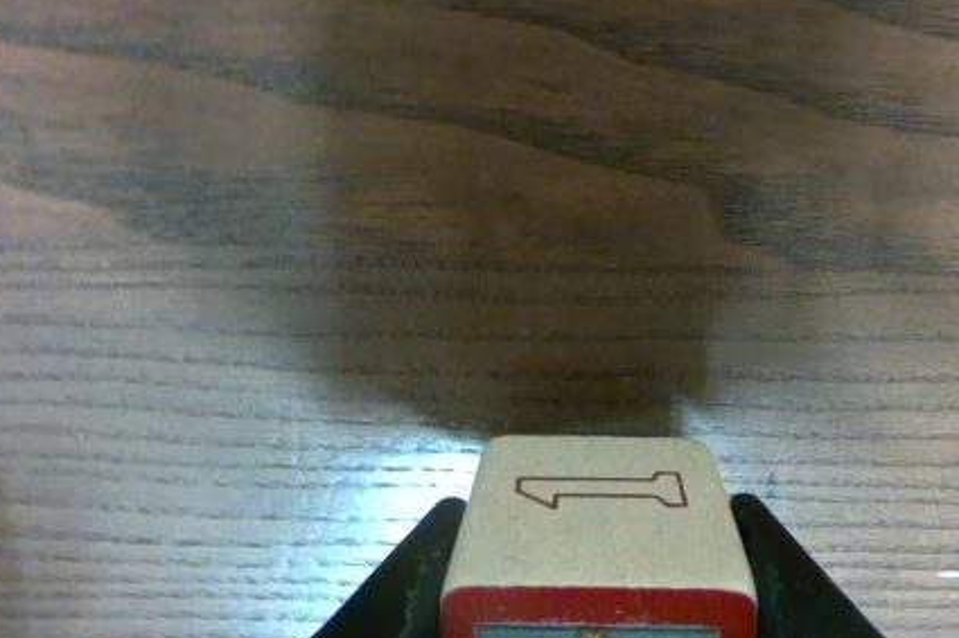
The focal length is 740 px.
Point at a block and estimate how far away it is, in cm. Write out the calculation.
Location: (596, 598)
Endpoints: (452, 562), (745, 562)
Size in pixels = 745 - 452 = 293 px
Actual size ≈ 2.8 cm
Depth = focal length * actual size / size in pixels = 740 * 2.8 / 293 = 7.1 cm
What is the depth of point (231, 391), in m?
0.103
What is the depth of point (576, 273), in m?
0.103
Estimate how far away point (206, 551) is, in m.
0.109
